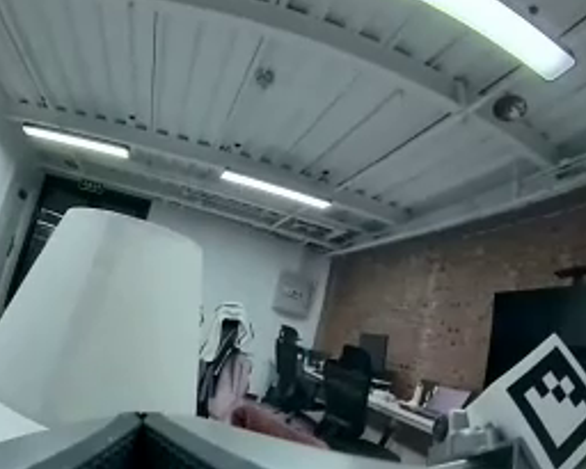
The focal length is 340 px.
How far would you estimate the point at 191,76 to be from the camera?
8.285 ft

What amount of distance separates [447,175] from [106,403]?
144.41 inches

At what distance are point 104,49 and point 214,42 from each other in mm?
874

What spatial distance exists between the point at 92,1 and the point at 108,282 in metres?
2.46

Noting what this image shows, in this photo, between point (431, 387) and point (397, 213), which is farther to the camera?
point (397, 213)

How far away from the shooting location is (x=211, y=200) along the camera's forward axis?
4.35 m

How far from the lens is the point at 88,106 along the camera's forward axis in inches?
114.28

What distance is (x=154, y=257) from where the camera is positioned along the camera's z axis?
0.803 ft

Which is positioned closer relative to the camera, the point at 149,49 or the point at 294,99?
the point at 149,49

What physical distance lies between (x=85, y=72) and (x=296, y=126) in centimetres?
187.9

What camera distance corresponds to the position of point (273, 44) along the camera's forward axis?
2.21 m

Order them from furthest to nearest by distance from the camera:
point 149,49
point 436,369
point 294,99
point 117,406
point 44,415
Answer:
point 436,369 → point 294,99 → point 149,49 → point 117,406 → point 44,415

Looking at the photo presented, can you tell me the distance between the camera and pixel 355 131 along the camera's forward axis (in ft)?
9.96

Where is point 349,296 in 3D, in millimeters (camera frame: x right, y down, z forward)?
(744, 789, 4757)

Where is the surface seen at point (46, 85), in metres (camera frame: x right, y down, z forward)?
(-2.176, -1.504, 2.555)

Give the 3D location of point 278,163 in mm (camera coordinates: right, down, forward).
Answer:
(-133, -735, 3702)

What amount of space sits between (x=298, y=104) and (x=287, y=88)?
0.642 feet

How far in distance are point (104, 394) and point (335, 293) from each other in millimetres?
4887

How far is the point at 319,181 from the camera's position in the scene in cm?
392.8

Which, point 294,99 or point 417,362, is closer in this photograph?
point 294,99

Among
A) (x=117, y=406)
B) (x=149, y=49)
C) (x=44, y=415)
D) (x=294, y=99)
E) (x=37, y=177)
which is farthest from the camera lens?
(x=37, y=177)

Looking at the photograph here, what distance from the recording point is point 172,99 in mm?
2811

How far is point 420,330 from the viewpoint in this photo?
3.54 meters
